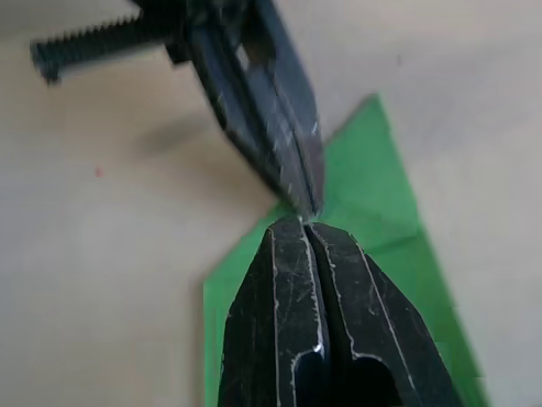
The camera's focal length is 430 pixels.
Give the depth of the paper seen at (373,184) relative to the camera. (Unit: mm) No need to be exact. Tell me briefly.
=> The depth is 151 millimetres.
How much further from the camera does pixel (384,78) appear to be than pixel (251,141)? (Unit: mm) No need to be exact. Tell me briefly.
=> Looks like 37 millimetres.
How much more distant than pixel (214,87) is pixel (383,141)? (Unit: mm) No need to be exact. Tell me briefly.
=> Just about 25 millimetres.
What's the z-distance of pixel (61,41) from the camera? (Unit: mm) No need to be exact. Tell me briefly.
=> It's roughly 130 millimetres from the lens.
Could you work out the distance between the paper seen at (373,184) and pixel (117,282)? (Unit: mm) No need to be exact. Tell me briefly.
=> About 92 millimetres.
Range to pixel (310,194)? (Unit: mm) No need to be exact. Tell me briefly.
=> Close to 134 millimetres.
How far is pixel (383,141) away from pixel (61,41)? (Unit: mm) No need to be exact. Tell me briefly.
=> Straight line: 113 millimetres.
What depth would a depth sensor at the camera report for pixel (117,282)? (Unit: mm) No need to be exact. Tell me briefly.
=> Maybe 143 millimetres.
